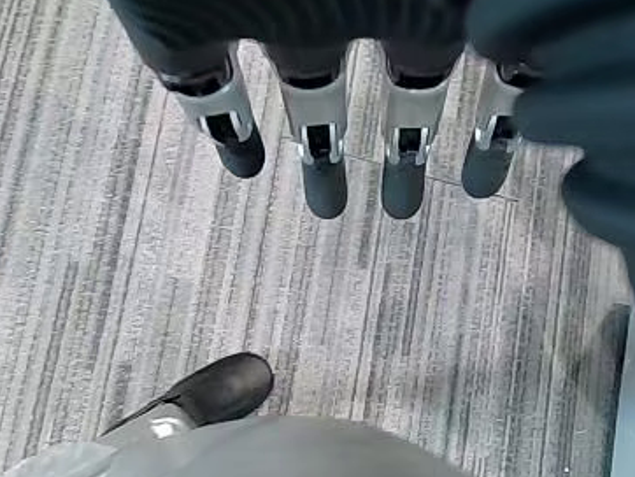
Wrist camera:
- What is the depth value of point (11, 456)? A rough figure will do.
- 495 mm
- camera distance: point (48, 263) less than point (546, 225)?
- yes
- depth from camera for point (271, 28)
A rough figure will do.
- 89 mm
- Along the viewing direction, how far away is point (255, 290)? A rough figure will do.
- 569 mm
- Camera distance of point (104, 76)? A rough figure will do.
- 599 mm
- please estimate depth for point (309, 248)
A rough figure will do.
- 590 mm
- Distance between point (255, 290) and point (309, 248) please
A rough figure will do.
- 73 mm
